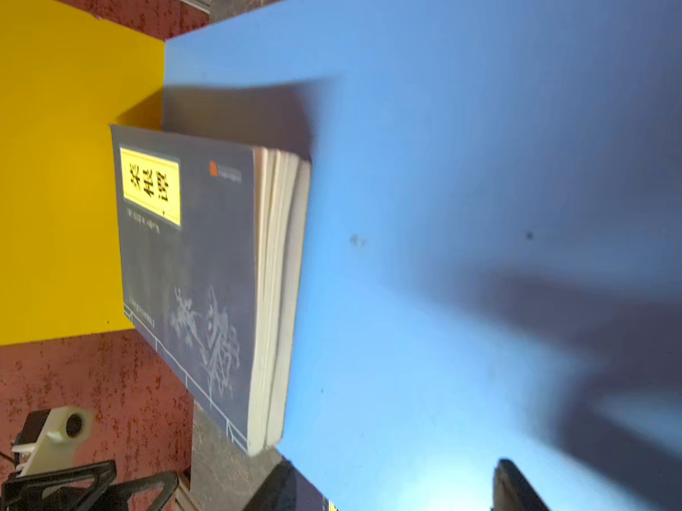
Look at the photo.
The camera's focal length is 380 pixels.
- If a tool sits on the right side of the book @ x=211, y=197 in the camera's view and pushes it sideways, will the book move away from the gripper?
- yes
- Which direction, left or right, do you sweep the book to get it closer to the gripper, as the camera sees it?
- right
